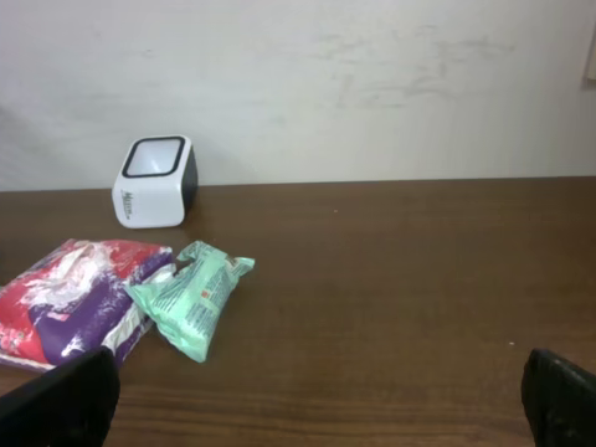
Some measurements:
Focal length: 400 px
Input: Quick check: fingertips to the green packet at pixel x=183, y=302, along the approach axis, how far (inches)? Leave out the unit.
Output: 8
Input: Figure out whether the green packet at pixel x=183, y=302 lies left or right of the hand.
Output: left
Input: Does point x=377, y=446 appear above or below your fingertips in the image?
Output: below
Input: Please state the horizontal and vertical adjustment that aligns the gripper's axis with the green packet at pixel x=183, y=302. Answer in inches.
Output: left: 4, down: 5
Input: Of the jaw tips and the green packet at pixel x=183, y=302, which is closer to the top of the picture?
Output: the green packet at pixel x=183, y=302
